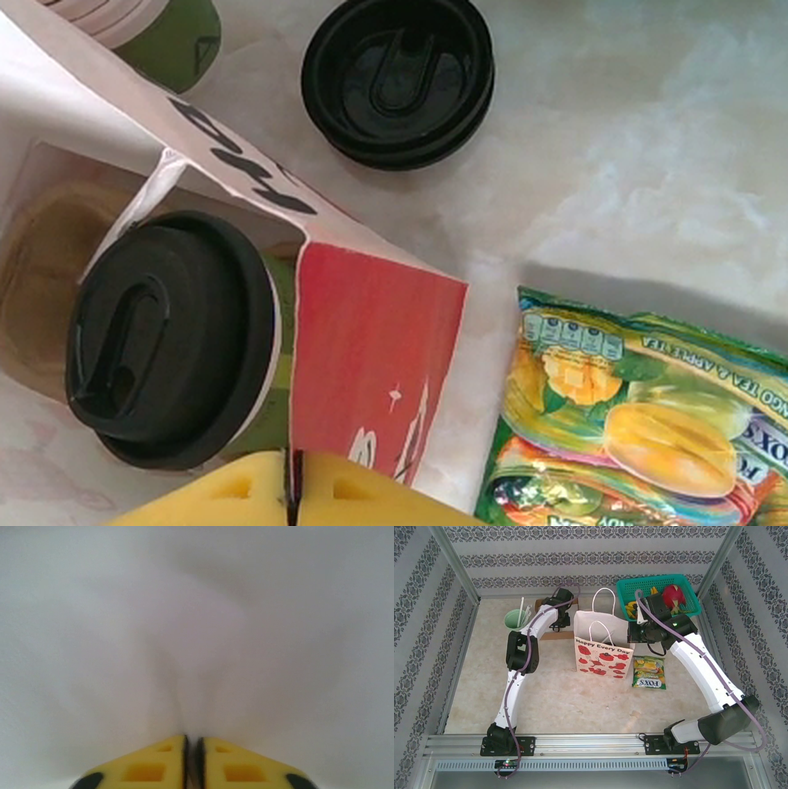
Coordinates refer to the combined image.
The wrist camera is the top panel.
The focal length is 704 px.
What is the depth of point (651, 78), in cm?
33.5
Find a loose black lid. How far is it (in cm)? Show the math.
Position in the image: (396, 71)
Edge pixels: (302, 75), (494, 75)
Size in pixels = 494 - 302 = 192 px
True size ≈ 9.0 cm
Depth = focal length · true size / size in pixels = 704 · 9.0 / 192 = 33.0 cm
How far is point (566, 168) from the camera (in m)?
0.337
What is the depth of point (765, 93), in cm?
32.3
